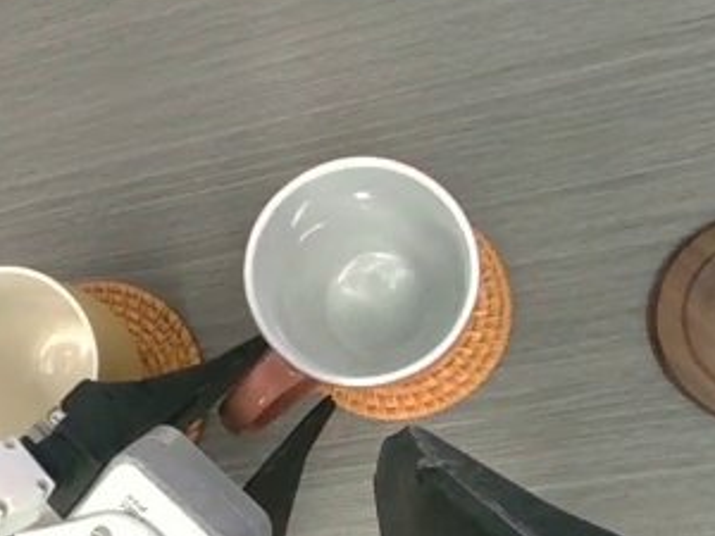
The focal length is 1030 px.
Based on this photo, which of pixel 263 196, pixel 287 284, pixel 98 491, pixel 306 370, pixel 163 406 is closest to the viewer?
pixel 98 491

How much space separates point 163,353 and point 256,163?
10.2 centimetres

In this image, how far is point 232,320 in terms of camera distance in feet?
1.600

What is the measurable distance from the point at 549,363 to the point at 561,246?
51 millimetres

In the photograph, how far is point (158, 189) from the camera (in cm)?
50.1

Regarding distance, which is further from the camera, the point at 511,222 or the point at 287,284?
the point at 511,222

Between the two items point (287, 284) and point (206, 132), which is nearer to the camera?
point (287, 284)

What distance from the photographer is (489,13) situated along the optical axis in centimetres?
49.9

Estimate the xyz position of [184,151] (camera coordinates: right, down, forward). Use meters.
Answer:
(-0.085, -0.057, 0.503)

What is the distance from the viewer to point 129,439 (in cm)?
27.2

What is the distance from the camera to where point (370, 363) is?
0.394 metres

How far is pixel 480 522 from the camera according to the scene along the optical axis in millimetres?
110

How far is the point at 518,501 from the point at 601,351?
14.48 inches

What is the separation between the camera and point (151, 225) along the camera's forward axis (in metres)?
0.499

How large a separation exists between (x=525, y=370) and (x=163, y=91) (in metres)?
0.216

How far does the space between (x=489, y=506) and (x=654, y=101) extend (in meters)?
0.402

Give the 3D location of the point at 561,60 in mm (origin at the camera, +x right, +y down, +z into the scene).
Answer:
(87, -92, 492)

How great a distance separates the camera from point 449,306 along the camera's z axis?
384mm

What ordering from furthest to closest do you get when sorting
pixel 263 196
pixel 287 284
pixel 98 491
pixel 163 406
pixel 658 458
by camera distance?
pixel 263 196
pixel 658 458
pixel 287 284
pixel 163 406
pixel 98 491

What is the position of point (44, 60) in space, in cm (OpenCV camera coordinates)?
(-16.1, -10.8, 51.7)

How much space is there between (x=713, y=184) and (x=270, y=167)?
19.0cm

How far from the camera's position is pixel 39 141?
511 mm

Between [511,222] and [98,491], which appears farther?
[511,222]
